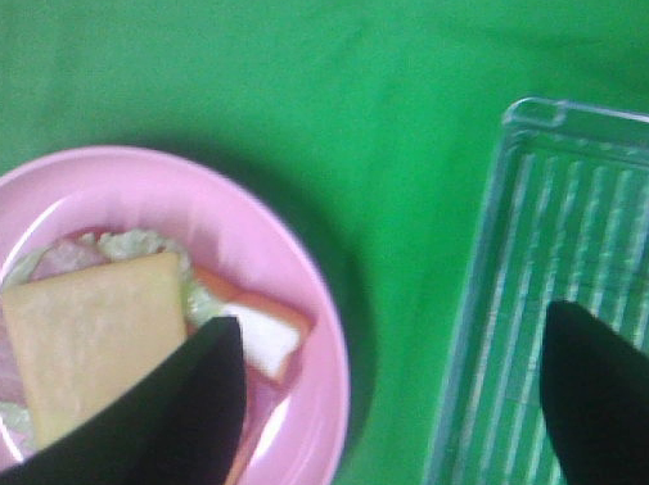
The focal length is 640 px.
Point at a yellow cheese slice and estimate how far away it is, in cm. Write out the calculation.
Pixel: (90, 330)
Edge pixels: (18, 369), (184, 326)
Span in pixels = sqrt((184 - 18)**2 + (369 - 326)**2) = 171 px
True span ~ 8.1 cm
Distance = focal length * true span / span in pixels = 640 * 8.1 / 171 = 30.3 cm
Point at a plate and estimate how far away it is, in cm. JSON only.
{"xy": [116, 186], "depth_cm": 30.6}
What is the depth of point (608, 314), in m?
0.297
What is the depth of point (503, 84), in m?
0.292
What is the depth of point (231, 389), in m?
0.110
